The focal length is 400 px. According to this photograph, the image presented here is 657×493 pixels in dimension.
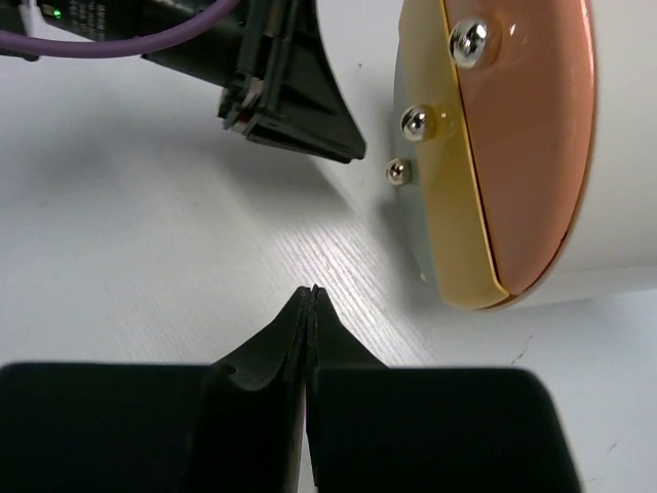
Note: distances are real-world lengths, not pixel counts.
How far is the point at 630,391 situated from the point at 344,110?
0.347 m

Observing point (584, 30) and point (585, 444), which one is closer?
point (584, 30)

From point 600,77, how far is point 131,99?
396mm

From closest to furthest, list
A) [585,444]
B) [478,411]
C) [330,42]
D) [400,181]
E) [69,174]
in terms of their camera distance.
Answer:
[478,411] < [400,181] < [585,444] < [69,174] < [330,42]

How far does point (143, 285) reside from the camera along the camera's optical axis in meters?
0.355

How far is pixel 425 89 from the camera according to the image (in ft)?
0.820

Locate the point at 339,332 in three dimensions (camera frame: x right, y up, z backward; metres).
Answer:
(0.003, -0.020, -0.100)

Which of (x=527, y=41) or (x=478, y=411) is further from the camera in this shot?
(x=527, y=41)

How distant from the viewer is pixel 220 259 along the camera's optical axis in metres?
0.362

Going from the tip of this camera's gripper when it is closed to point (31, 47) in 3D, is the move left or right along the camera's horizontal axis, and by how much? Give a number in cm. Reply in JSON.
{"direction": "left", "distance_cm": 14.6}

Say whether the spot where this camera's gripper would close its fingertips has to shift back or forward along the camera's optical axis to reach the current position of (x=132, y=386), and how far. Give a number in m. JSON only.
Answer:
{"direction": "back", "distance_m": 0.117}

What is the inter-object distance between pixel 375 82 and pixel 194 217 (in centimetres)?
22.2

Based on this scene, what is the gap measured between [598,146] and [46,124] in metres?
0.448

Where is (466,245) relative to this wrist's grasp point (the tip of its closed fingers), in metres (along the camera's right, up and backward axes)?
(0.081, 0.020, -0.068)

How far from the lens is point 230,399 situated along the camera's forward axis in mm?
41

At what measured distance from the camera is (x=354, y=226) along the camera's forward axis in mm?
373

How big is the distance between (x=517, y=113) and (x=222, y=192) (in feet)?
0.913

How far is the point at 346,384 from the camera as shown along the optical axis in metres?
0.033

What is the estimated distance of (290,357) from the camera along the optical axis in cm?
8.6

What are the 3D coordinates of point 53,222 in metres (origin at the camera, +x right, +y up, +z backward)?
(-0.251, 0.028, -0.363)

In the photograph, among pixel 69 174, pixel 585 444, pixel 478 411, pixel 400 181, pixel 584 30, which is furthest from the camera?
pixel 69 174

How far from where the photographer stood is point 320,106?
0.862 ft

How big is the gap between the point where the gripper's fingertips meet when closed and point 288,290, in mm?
212

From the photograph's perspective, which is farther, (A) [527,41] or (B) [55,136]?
(B) [55,136]

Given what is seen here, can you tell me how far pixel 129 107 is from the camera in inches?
15.33

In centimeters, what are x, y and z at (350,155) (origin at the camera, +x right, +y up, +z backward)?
(1.5, 6.9, -28.5)

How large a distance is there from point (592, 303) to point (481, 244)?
0.242 m
